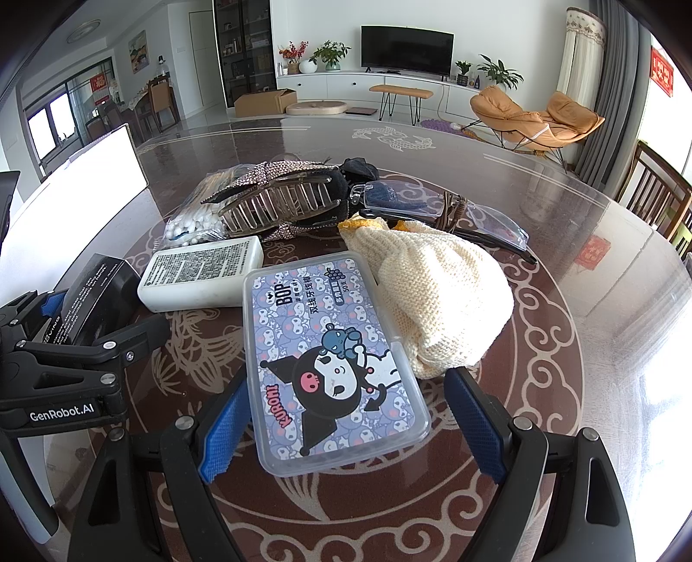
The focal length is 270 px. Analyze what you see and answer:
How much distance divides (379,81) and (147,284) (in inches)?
102.22

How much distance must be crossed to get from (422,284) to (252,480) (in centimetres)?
10.7

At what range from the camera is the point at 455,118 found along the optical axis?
6.080ft

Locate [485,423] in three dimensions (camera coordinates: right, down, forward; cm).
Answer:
(4.2, 4.0, 7.0)

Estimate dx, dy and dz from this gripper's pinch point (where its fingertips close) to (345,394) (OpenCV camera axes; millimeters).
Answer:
(-3, -6, -48)

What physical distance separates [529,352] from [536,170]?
313 millimetres

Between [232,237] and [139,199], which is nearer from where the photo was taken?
[232,237]

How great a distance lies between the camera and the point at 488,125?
1185mm

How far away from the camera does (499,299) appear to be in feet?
0.33

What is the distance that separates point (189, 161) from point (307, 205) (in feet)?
0.95

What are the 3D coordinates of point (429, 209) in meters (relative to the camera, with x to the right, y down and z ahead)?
(0.045, -0.051, 0.144)

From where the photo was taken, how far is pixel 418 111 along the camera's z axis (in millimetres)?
1867

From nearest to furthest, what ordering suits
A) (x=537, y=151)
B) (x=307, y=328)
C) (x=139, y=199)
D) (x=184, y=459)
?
(x=184, y=459), (x=307, y=328), (x=139, y=199), (x=537, y=151)

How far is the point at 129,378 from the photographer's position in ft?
0.36

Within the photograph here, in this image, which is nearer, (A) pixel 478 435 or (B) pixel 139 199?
(A) pixel 478 435

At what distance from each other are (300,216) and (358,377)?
0.10 m

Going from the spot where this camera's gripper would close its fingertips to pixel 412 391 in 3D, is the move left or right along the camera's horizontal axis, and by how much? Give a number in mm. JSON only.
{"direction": "right", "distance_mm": 19}

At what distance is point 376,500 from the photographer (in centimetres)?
8.5

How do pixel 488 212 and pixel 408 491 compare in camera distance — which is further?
pixel 488 212

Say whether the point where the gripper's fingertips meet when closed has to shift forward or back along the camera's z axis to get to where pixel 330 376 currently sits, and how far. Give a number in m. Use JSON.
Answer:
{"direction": "back", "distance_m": 0.045}

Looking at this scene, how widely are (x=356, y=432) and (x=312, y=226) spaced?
11.7cm

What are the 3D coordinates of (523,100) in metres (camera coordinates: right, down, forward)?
(1.540, -1.756, 1.512)

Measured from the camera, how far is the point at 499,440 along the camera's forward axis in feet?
0.20

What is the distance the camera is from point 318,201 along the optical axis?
0.470 feet

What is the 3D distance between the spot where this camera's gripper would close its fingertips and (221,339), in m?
0.07

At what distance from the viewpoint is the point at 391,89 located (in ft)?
5.30

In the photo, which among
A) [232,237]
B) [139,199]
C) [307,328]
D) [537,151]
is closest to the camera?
[307,328]
